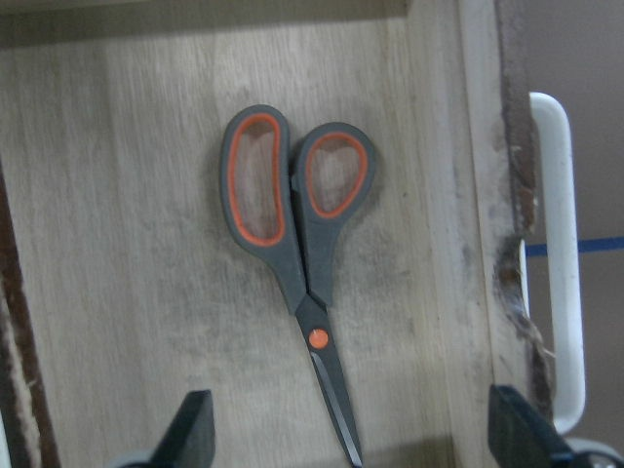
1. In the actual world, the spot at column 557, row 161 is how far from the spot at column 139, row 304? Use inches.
8.5 inches
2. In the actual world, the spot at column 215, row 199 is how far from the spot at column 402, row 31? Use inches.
5.0 inches
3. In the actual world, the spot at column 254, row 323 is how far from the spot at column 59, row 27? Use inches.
6.7 inches
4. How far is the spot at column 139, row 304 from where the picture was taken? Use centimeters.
22.7 centimeters
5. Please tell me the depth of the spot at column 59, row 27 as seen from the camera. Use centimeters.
21.3 centimeters
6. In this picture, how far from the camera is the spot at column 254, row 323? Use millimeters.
234 millimeters
